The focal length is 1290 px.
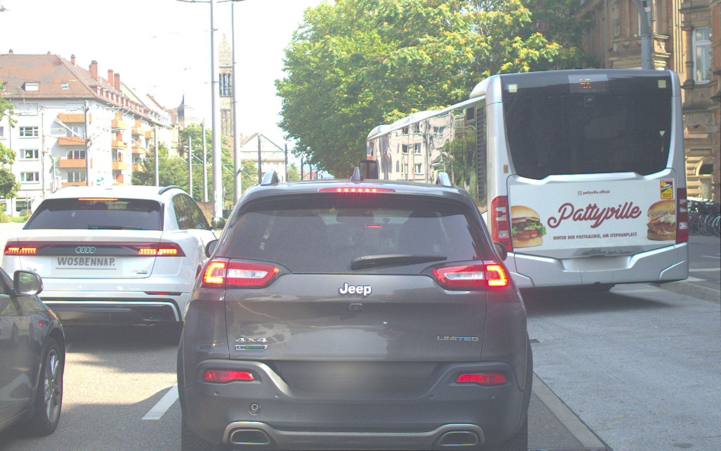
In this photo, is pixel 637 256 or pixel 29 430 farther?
pixel 637 256

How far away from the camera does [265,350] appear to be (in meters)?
6.16

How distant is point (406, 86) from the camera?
70.6 meters

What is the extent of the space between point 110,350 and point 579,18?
59.0 meters

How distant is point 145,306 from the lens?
12.5 meters

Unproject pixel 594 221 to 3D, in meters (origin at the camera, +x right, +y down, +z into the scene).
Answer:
(2.86, 0.01, 15.56)

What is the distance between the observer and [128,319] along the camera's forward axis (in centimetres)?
1259

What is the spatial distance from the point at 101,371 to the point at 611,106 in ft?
24.0

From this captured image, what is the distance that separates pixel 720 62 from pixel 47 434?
4388 centimetres

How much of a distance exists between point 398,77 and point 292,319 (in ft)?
189

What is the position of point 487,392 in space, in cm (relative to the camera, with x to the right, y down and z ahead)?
(61, 80, 606)

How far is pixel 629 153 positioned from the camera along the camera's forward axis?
15.6 meters

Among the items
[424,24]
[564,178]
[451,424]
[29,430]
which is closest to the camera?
[451,424]

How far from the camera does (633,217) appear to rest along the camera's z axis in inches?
614

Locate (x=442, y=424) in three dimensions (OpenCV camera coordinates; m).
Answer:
(0.40, 0.95, 6.07)

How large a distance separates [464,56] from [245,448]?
2227 inches

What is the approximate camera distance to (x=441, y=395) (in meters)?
6.09

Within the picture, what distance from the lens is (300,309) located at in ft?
20.1

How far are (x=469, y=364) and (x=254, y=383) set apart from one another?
3.38 feet

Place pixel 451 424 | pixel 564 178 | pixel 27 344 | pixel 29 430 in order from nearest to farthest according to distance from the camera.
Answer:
pixel 451 424, pixel 27 344, pixel 29 430, pixel 564 178

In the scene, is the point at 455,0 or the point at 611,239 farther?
the point at 455,0

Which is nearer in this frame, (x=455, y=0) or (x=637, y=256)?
(x=637, y=256)

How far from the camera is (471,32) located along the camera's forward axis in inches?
2528
